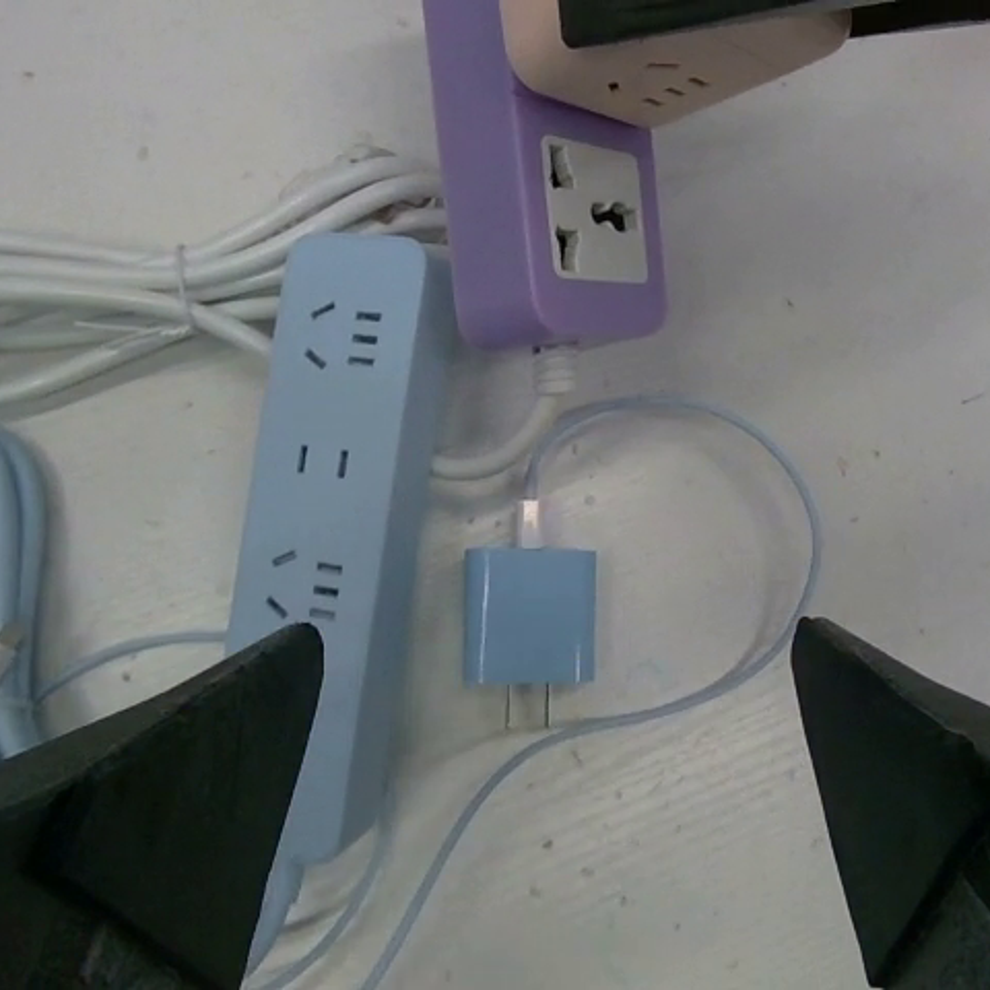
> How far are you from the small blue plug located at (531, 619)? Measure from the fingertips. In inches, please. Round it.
4
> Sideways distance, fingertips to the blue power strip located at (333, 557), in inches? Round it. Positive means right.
-3
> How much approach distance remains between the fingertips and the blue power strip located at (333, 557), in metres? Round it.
0.06
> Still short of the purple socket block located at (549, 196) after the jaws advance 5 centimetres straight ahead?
Yes
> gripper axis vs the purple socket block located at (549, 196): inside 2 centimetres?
No
